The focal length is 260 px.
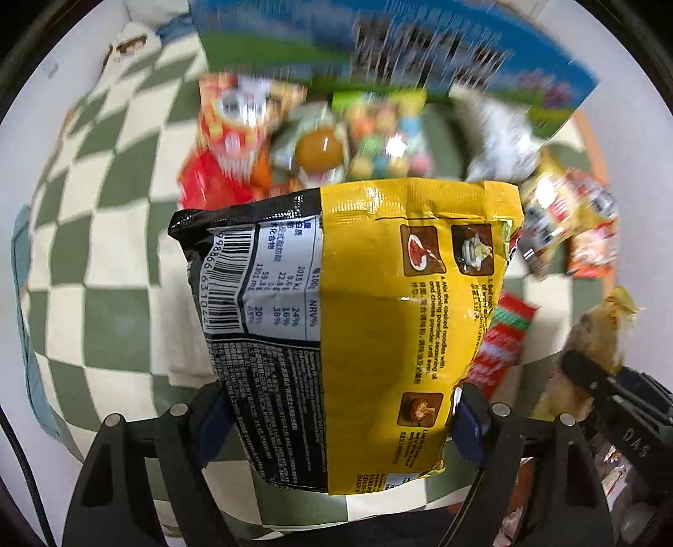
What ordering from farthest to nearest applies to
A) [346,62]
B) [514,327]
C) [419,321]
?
[514,327], [346,62], [419,321]

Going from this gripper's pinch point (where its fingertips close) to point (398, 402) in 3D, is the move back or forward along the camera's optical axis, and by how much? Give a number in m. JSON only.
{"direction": "back", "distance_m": 0.055}

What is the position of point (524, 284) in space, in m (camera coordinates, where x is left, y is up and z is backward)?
(-0.179, 0.001, -0.200)

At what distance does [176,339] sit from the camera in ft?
0.61

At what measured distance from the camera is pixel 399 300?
7.1cm

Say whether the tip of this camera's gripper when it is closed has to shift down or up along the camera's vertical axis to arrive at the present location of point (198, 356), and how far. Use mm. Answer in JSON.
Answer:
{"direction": "down", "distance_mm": 24}

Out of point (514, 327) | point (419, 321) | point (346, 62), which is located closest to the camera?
point (419, 321)

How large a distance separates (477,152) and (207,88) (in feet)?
0.89

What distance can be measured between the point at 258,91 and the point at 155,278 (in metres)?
0.20

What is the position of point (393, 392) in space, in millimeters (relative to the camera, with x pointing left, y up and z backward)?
(-18, -34, -75)

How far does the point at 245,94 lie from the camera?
184 mm

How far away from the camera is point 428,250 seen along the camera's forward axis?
0.07 meters

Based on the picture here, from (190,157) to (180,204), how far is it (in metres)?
0.05

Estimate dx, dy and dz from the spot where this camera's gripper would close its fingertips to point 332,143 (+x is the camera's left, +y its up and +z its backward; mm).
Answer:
(3, 149, -57)

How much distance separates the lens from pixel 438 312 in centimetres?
7.1

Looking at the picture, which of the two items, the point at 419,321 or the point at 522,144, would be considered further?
the point at 522,144

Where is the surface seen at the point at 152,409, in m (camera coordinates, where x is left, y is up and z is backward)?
(0.171, -0.115, -0.175)

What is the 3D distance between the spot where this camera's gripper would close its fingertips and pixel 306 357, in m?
0.06

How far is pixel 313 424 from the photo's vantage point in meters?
0.08

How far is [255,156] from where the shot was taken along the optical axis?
188mm

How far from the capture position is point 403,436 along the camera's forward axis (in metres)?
0.08

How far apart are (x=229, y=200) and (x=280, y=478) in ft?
0.64

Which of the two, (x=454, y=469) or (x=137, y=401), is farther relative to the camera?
(x=454, y=469)

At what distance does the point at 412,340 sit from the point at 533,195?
0.21m

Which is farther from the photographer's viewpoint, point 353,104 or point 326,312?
point 353,104

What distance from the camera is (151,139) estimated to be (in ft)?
0.63

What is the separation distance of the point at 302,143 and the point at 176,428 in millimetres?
204
